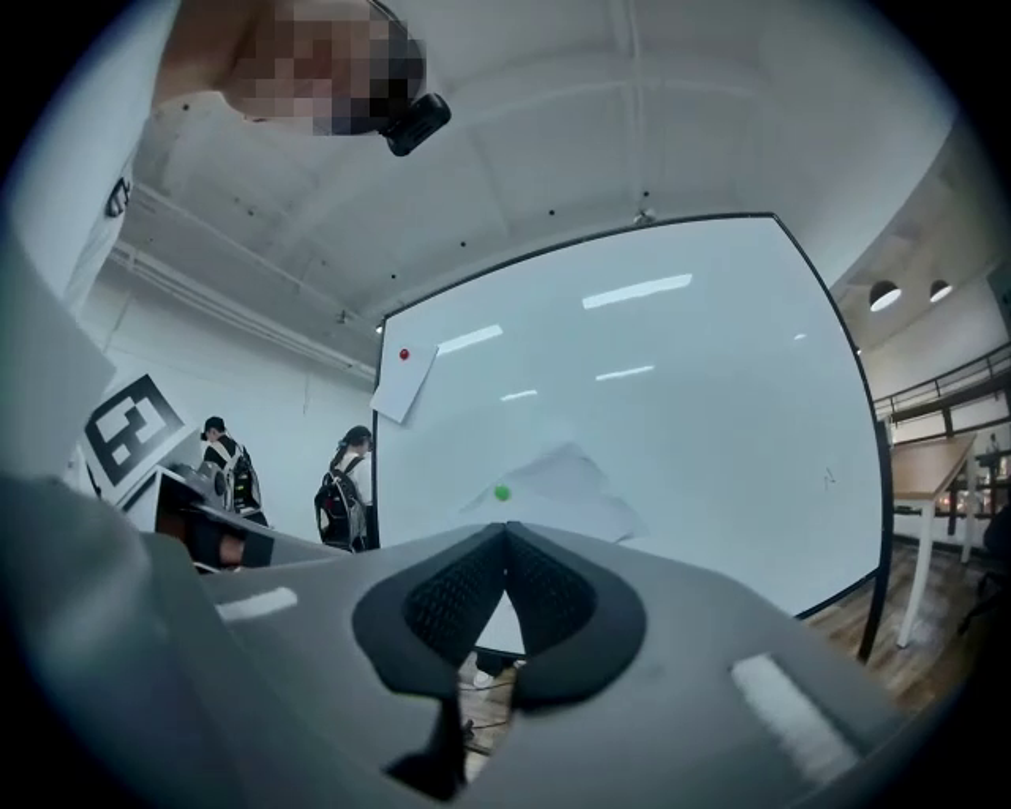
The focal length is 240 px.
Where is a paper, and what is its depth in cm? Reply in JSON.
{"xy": [405, 372], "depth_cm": 56.0}
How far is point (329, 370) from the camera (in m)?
2.77
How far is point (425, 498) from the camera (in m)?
0.46
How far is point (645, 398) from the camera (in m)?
0.36
